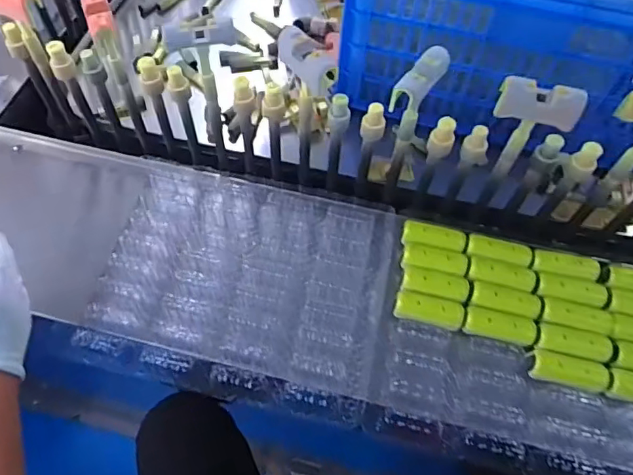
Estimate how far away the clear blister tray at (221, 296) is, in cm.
64.4
